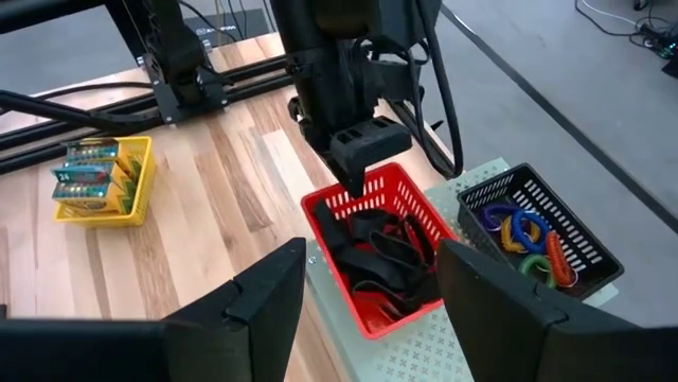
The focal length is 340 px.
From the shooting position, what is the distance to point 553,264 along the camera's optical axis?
39.5cm

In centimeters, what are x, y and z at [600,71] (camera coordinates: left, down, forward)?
(-166.2, -77.2, 217.2)

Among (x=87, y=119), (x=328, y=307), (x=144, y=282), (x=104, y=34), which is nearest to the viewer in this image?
(x=328, y=307)

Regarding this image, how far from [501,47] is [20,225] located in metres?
2.531

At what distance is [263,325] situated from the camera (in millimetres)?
66

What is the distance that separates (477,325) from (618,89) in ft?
8.891

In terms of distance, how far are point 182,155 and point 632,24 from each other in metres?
3.218

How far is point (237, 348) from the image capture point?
5.4 cm

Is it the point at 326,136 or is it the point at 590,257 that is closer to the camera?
the point at 326,136

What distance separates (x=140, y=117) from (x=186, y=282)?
1.126 feet

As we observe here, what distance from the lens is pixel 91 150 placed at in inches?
19.93

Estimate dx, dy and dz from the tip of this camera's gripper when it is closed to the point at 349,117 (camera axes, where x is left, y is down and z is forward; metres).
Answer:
(0.002, -0.084, 0.188)

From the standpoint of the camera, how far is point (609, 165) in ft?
5.874

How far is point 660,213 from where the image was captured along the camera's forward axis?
164.6cm

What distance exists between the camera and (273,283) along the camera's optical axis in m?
0.072

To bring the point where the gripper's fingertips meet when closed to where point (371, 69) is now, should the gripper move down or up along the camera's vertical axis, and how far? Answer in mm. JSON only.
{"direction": "up", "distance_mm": 126}

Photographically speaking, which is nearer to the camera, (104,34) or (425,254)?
(425,254)

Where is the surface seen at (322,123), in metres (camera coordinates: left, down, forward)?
(0.015, -0.060, 0.300)

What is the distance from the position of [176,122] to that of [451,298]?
0.683 m

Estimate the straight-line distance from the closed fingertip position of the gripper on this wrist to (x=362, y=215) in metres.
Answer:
0.244

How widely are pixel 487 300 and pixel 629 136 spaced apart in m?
2.440

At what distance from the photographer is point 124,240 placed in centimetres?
54.7

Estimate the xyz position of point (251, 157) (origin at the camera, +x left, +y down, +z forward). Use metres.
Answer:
(0.163, -0.066, 0.641)

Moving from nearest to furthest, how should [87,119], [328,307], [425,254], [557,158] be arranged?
[425,254] < [328,307] < [87,119] < [557,158]

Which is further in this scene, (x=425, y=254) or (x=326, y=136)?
(x=425, y=254)

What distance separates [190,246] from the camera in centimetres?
54.8

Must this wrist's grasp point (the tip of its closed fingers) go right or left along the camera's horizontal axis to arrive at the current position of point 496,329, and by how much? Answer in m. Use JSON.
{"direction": "right", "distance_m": 0.023}
